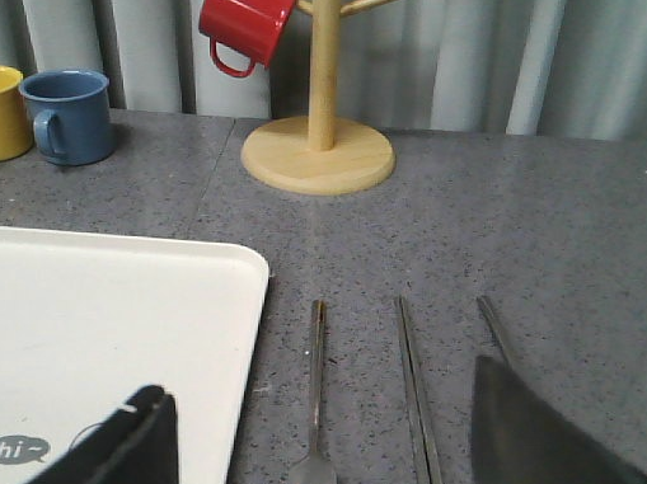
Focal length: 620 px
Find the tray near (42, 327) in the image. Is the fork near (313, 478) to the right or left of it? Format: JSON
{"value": "right"}

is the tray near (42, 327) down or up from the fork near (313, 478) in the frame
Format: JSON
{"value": "up"}

